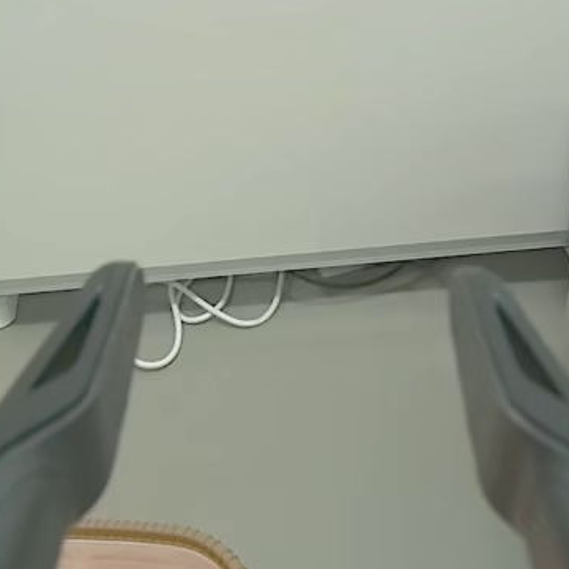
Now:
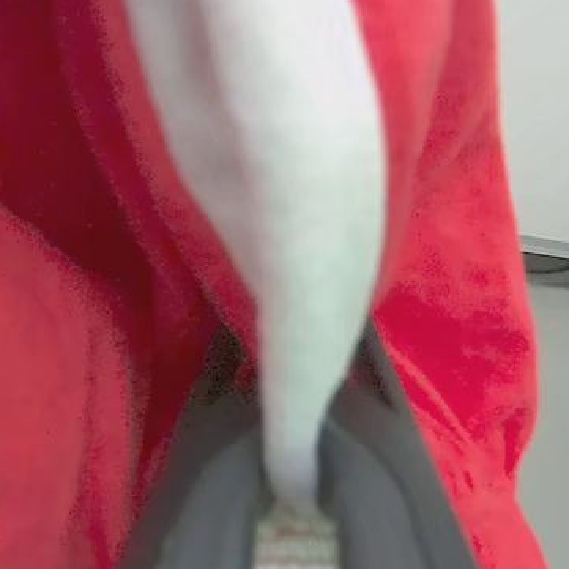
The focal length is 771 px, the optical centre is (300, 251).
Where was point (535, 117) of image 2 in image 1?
[315, 141]
